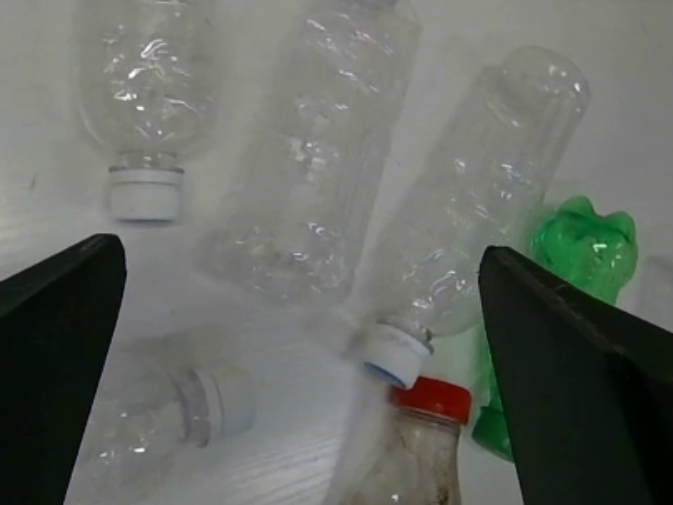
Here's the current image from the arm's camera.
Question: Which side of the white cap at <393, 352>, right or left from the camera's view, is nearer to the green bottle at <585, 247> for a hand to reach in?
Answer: Right.

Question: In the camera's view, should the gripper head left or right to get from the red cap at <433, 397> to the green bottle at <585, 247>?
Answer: Right.

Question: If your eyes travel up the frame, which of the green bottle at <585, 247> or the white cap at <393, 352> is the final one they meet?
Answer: The green bottle.

